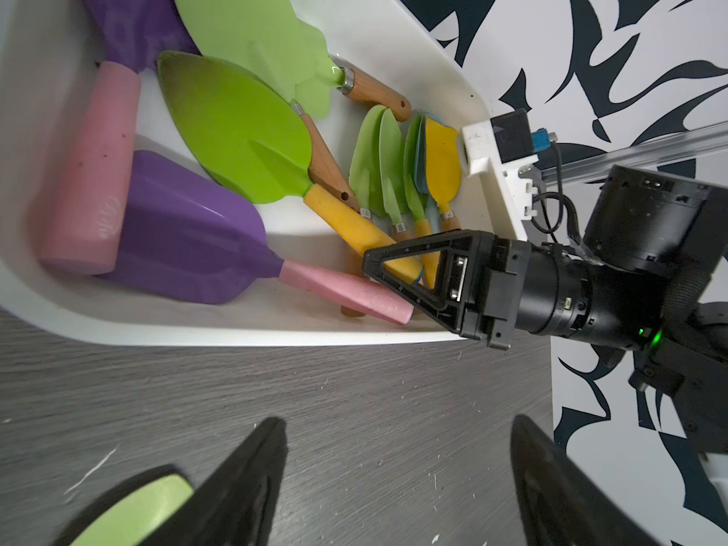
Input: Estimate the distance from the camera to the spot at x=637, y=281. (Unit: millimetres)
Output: 191
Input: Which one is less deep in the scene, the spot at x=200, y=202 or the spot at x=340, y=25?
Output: spot at x=200, y=202
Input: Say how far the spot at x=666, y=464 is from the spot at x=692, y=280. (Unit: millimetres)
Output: 571
